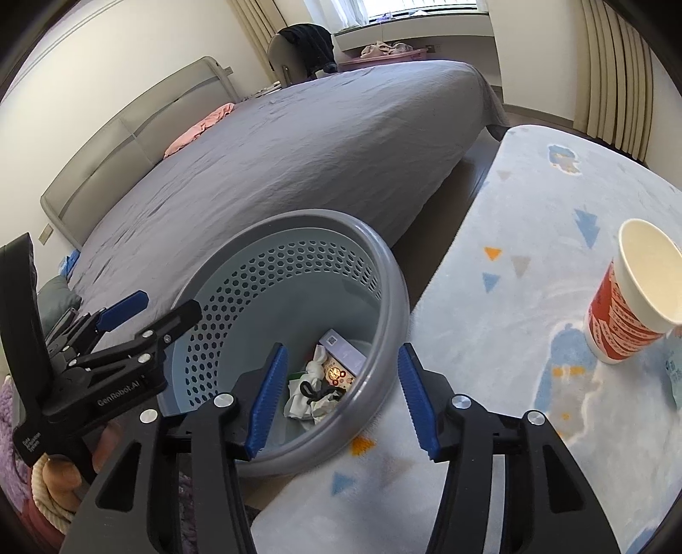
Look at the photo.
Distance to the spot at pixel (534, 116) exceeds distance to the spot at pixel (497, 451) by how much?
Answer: Roughly 1013 mm.
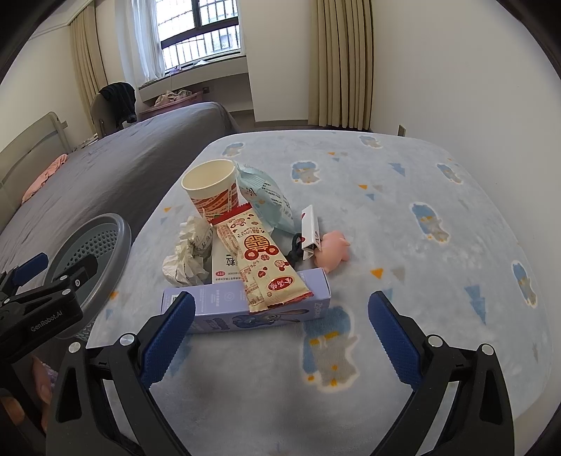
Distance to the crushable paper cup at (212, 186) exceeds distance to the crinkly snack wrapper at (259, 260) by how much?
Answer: Roughly 61 mm.
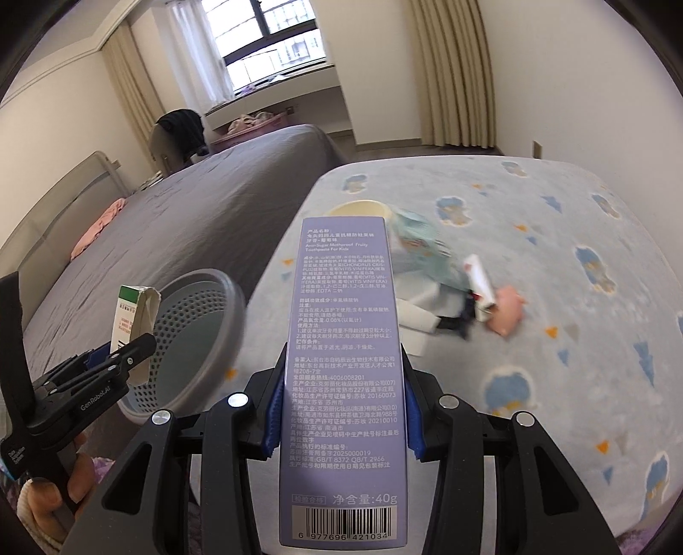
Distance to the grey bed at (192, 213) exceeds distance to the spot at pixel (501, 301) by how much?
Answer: Roughly 375 mm.
